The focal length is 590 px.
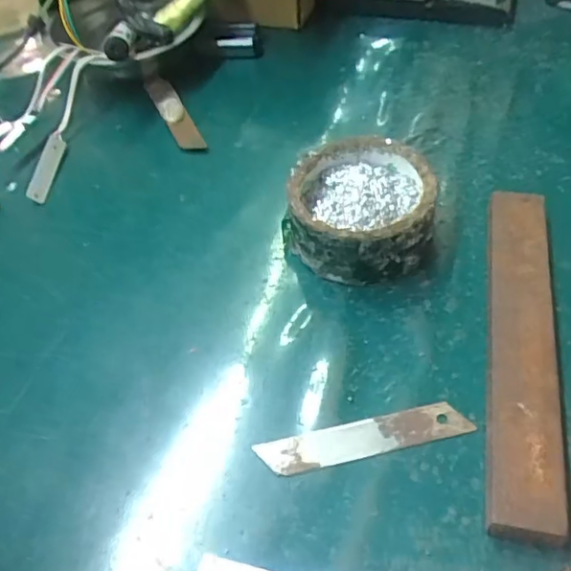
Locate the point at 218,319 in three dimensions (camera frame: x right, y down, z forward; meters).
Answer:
(-0.037, 0.019, 0.329)

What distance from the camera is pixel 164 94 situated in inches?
18.11

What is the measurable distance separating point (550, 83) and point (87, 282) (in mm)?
363

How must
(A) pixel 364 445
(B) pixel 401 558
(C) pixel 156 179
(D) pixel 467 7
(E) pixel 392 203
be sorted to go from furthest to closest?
(D) pixel 467 7 → (C) pixel 156 179 → (E) pixel 392 203 → (A) pixel 364 445 → (B) pixel 401 558

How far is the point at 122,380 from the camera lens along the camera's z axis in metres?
0.307

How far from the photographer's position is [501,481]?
24.5cm

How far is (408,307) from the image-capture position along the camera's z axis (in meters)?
0.324

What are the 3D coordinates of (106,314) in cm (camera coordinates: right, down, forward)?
(-10.2, 1.7, 33.4)

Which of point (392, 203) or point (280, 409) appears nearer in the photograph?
point (280, 409)

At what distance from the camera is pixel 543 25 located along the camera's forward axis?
1.596ft

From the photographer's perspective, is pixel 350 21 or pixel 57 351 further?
pixel 350 21

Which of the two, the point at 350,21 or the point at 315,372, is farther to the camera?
the point at 350,21

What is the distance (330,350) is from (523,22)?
0.361 m

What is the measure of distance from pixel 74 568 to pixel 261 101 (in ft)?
1.131

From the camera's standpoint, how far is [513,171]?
0.385m

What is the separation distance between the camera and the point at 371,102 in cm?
43.9

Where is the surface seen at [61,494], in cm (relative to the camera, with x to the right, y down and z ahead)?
(-10.4, 9.8, 27.3)

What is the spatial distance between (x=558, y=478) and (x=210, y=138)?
30.8 centimetres

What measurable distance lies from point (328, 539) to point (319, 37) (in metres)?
0.417

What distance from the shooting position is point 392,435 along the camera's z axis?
279 millimetres

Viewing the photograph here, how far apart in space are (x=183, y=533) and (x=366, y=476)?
0.280 ft

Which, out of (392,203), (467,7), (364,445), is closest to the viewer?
(364,445)

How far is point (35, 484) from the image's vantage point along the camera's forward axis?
277mm
